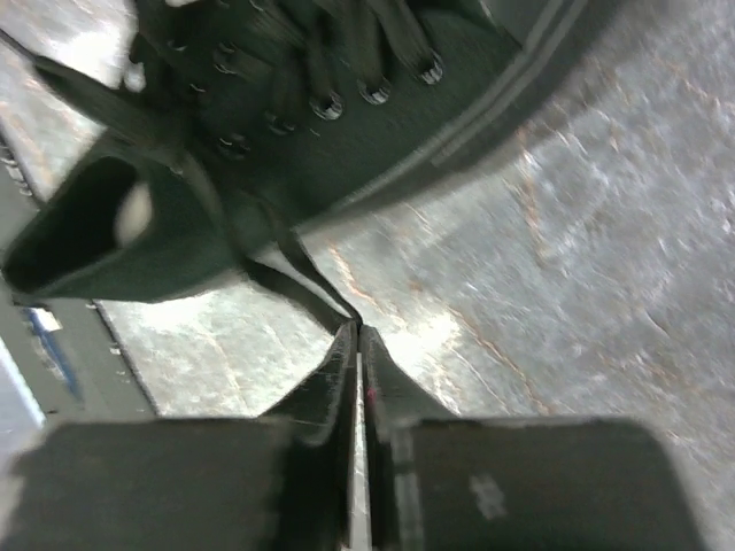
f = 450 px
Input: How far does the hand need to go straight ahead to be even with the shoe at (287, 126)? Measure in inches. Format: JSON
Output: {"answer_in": 2}
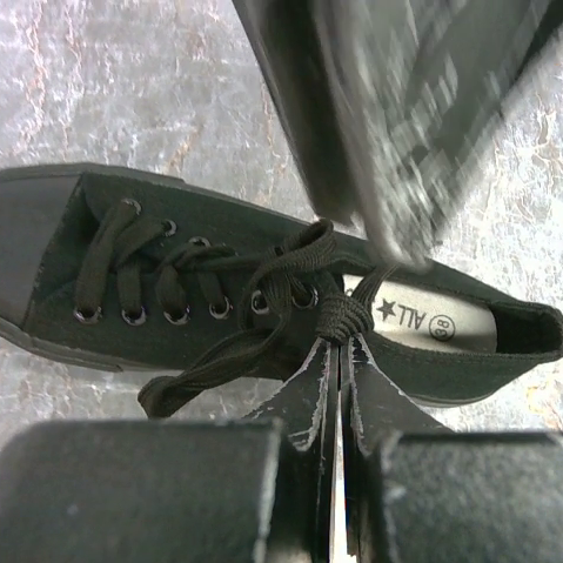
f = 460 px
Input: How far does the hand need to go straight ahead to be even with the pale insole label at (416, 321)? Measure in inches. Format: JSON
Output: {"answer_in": 2}
